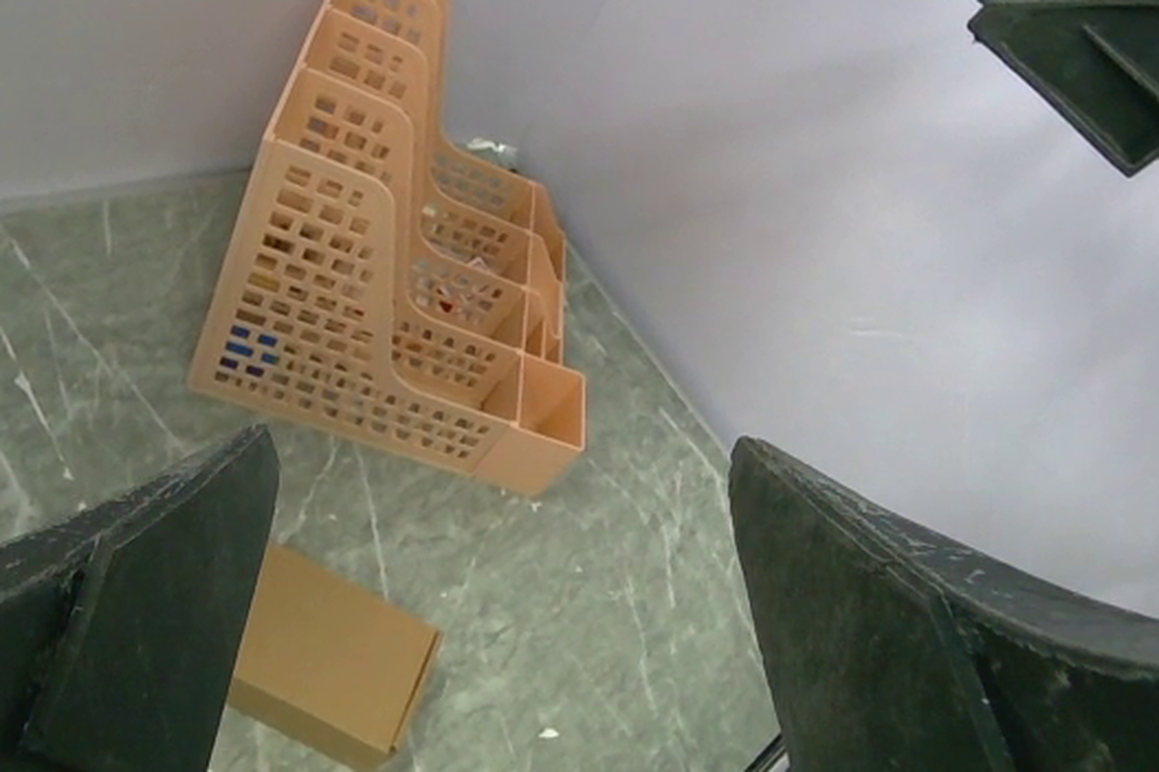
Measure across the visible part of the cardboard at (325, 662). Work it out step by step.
Actual size ≈ 10.3 cm
Edges: (288, 735), (362, 591)
Size in the image = √((362 − 288)² + (735 − 591)²) = 162 px
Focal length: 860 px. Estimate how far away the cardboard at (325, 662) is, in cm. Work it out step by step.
Distance from the camera = focal length × actual size ÷ size in the image = 860 × 10.3 ÷ 162 = 54.7 cm
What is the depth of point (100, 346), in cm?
68.3
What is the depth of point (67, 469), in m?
0.614
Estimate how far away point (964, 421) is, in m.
0.787
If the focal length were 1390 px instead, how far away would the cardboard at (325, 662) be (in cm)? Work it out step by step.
Distance from the camera = focal length × actual size ÷ size in the image = 1390 × 10.3 ÷ 162 = 88.4 cm
